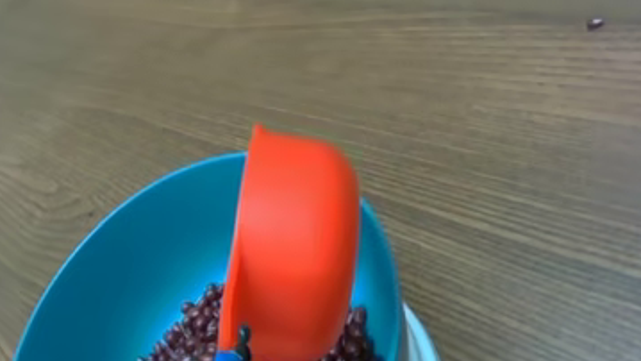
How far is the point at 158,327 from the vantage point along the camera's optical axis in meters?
0.29

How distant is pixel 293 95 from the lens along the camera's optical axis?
0.45 metres

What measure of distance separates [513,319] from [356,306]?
75 mm

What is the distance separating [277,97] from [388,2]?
4.52 inches

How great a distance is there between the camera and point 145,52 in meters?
0.59

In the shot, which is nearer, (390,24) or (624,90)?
(624,90)

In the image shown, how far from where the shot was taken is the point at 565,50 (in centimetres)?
37.2

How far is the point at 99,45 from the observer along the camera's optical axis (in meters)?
0.65

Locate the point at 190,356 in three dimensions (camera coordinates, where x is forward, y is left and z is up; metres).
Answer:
(0.260, 0.061, -0.081)

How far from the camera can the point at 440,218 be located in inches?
12.88

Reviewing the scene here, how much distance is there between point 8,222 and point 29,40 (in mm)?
366

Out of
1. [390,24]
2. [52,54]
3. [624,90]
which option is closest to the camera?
[624,90]

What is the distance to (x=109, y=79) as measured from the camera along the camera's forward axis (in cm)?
58.5

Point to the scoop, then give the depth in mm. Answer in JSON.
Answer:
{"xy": [299, 247], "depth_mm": 139}

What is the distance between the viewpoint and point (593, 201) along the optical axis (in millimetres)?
302

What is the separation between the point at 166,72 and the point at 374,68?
0.717 feet

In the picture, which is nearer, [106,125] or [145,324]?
[145,324]

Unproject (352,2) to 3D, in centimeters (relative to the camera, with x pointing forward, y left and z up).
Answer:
(49.3, -2.5, 14.7)
